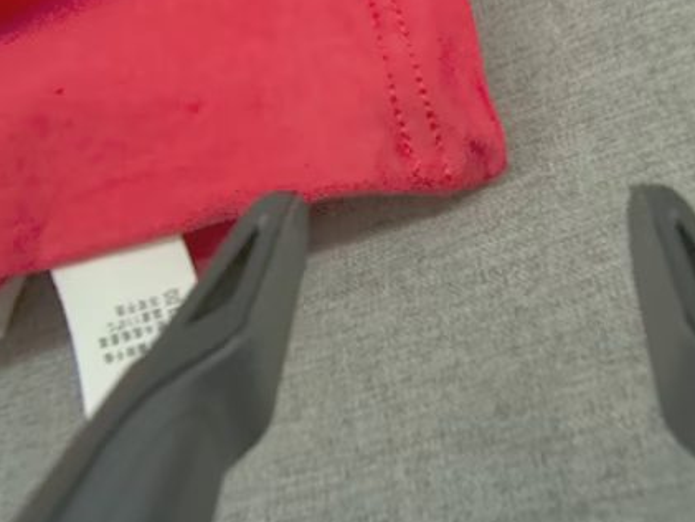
the stitched hem at column 416, row 70 depth	13.5 centimetres.
the surface at column 0, row 306 depth	18.1 centimetres.
the surface at column 466, row 235 depth	14.0 centimetres.
the surface at column 565, row 124 depth	14.0 centimetres.
the surface at column 251, row 484 depth	14.1 centimetres.
the surface at column 185, row 184 depth	14.2 centimetres.
the surface at column 497, row 468 camera distance	12.1 centimetres.
the surface at column 458, row 355 camera distance	13.1 centimetres.
